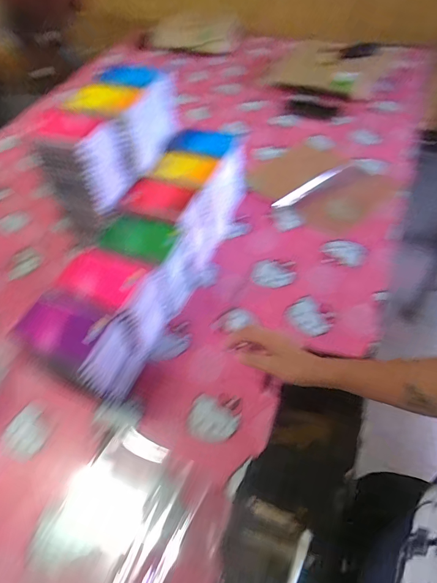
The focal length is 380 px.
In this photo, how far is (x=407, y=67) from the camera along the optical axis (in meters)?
1.489

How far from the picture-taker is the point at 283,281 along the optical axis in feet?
2.562

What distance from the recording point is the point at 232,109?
122.8cm

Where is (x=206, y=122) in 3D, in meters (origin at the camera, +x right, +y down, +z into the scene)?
(-0.042, -0.590, 1.330)

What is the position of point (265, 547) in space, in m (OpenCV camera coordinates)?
(0.061, 0.336, 0.501)

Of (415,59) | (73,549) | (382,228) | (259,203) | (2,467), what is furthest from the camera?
(415,59)

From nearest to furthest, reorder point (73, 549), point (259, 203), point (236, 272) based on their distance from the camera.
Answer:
point (73, 549) < point (236, 272) < point (259, 203)

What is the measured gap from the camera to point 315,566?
1.600 feet

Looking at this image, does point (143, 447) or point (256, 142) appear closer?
point (143, 447)

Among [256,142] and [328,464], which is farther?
[256,142]

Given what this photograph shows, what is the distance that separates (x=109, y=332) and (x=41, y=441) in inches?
9.76

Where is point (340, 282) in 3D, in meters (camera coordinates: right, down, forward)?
(0.248, -0.018, 0.775)

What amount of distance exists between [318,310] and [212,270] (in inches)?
8.94

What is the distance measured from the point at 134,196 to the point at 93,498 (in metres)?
0.512

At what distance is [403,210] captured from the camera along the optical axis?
3.205ft

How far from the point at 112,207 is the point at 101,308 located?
0.790ft

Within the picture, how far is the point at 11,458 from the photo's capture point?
62.2 centimetres

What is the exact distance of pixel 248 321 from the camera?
714 millimetres

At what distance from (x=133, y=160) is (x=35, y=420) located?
0.500 meters

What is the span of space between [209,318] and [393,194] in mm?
605

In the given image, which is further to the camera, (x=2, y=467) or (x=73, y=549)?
(x=2, y=467)

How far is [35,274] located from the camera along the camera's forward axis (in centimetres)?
82.8

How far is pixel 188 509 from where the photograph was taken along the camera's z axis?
0.552 meters
